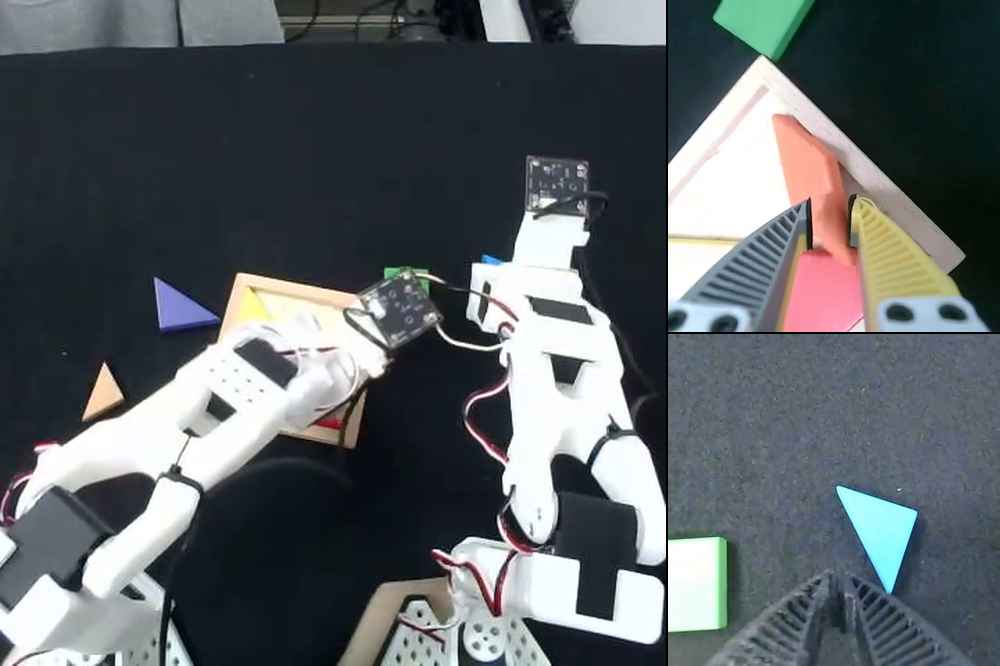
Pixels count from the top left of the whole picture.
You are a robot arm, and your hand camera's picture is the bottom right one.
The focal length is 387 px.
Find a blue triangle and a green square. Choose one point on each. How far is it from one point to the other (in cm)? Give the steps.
Blue triangle: pixel (877, 535), depth ≈ 15.2 cm
Green square: pixel (677, 585), depth ≈ 15.1 cm
Gap across the image ≈ 8.0 cm
Depth gap = 15.2 - 15.1 = 0.1 cm
Distance = √(gap across the image² + depth gap²) = √(8.0² + 0.1²) = 8.0 cm
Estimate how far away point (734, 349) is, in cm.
17.3
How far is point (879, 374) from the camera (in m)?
0.17
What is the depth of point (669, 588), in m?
0.15
